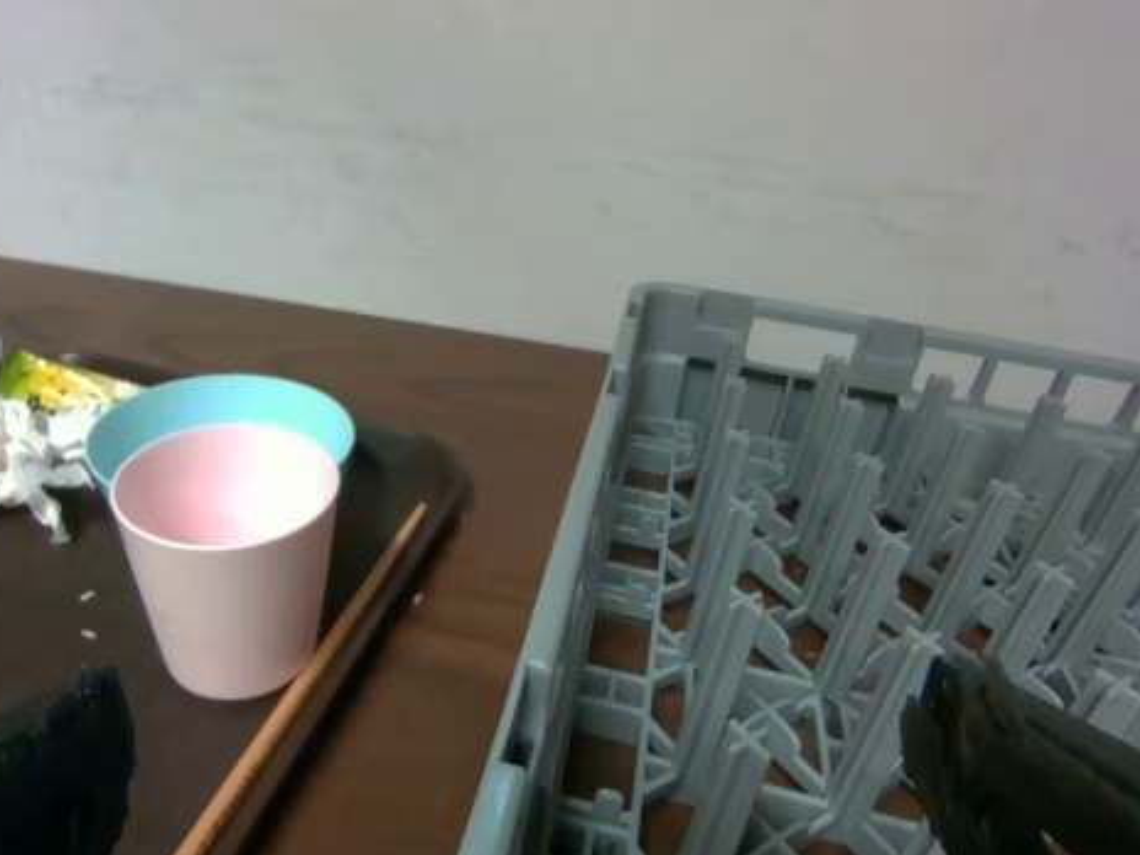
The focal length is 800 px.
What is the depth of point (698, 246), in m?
0.571
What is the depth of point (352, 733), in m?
0.288
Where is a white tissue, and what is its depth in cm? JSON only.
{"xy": [3, 450], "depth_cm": 37.1}
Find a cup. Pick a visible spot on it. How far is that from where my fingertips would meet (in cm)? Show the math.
Where the fingertips would meet: at (504, 731), depth ≈ 9.5 cm
Cup: at (227, 490), depth ≈ 30.4 cm
Forward = object depth - fingertip depth = 30.4 - 9.5 = 20.9 cm
Right of the fingertips ≈ -10.6 cm
Down from the fingertips ≈ -1.5 cm
Distance = √(forward² + right² + down²) = √(20.9² + (-10.6)² + (-1.5)²) = 23.5 cm
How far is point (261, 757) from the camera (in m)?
0.265
